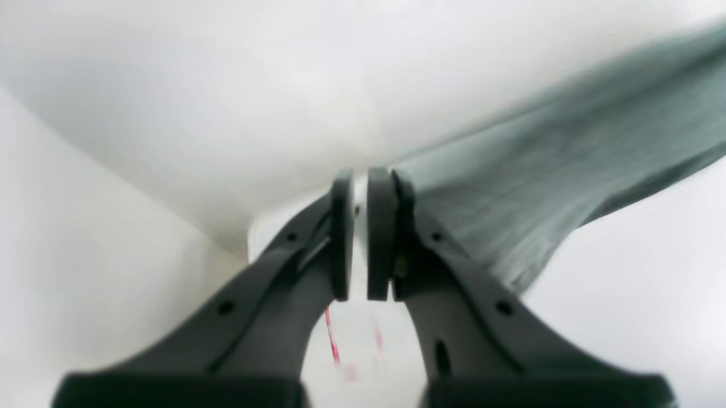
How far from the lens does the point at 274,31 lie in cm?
45.7

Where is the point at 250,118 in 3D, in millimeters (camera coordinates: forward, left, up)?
(548, 210, 158)

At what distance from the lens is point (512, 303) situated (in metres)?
0.07

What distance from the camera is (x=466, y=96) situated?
1.993 ft

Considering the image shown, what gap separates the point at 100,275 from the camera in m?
0.48

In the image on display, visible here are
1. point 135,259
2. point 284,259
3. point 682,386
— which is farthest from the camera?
point 135,259

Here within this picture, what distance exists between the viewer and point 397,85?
56.0cm

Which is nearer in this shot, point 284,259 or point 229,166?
point 284,259

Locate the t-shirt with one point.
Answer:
(538,170)

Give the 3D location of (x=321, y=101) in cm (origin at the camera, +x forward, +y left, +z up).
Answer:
(55.3, 8.6, 19.1)

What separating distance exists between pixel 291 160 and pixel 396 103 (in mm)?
238

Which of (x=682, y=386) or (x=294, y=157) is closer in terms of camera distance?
(x=682, y=386)

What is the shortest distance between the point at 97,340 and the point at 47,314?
77 millimetres

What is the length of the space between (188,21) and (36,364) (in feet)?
1.58

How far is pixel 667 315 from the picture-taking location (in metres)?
0.41

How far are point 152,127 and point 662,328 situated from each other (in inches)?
32.16

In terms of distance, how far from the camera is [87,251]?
1.538ft

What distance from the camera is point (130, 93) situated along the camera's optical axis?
471 mm
